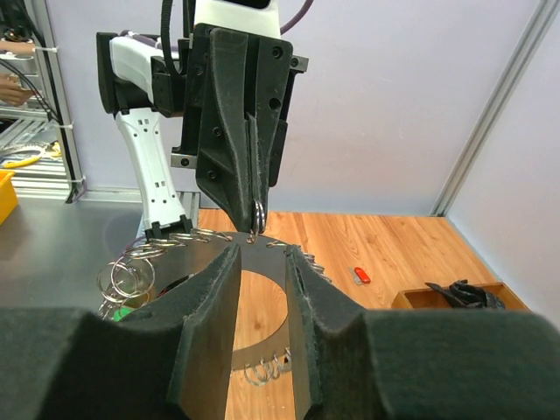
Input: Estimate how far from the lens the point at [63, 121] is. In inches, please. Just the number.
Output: 28.7
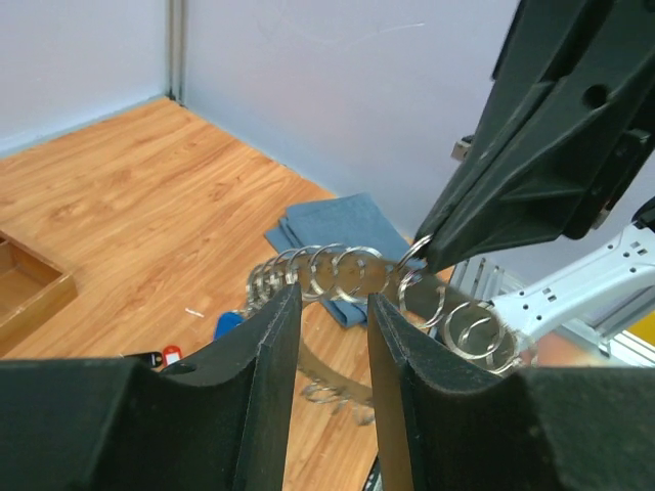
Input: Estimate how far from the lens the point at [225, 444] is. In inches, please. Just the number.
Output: 2.3
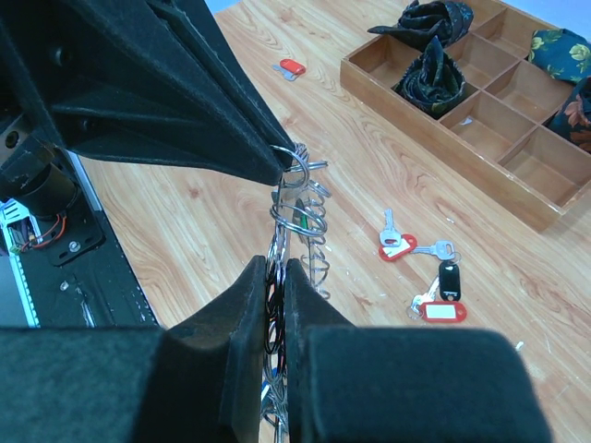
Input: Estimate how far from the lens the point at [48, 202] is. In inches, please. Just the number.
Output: 17.9
